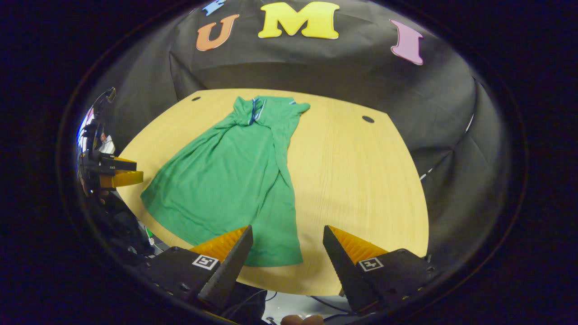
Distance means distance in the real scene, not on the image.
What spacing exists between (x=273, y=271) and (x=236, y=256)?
126mm

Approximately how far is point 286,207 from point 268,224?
0.04 metres

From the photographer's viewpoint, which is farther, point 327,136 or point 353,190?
point 327,136

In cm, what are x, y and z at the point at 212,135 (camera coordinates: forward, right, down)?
(34.0, -20.9, -9.5)

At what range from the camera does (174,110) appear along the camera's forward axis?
495 millimetres

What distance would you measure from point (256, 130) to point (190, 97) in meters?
0.64

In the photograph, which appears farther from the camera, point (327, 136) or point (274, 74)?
point (274, 74)

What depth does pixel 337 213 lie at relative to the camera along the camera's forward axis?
0.780ft

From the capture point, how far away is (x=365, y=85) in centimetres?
47.6

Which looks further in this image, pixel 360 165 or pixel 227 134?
pixel 227 134

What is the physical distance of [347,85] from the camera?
507 millimetres

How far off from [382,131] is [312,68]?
1.361ft

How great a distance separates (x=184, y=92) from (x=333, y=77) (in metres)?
0.99

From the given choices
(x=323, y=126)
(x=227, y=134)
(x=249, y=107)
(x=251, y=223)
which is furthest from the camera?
(x=249, y=107)

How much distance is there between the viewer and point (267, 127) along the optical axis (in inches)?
15.49

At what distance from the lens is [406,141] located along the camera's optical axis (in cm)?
54.8

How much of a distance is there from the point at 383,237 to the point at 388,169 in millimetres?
205

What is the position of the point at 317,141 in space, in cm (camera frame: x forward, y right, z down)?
(36.8, 7.2, -7.3)

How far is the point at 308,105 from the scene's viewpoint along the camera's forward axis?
494mm

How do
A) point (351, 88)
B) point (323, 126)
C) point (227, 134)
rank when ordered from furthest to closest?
point (351, 88), point (323, 126), point (227, 134)

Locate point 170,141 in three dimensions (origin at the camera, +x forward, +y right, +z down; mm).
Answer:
(337, -386, -90)

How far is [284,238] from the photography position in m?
0.20

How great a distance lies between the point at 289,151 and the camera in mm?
337
